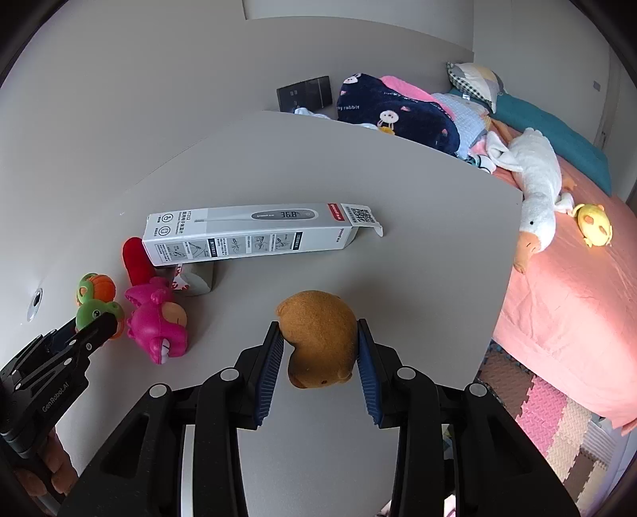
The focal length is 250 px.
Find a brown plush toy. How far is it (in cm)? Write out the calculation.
Location: (317, 322)
Endpoints: (290, 343), (357, 330)
Size in the image = √((357 − 290)² + (343 − 330)²) = 68 px
Real size ≈ 3.0 cm
Depth = focal length × real size / size in the image = 250 × 3.0 / 68 = 11.0 cm
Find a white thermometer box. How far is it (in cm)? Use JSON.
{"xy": [224, 232], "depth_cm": 14.0}
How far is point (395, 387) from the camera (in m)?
0.071
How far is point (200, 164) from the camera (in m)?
0.307
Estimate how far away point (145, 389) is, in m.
0.128
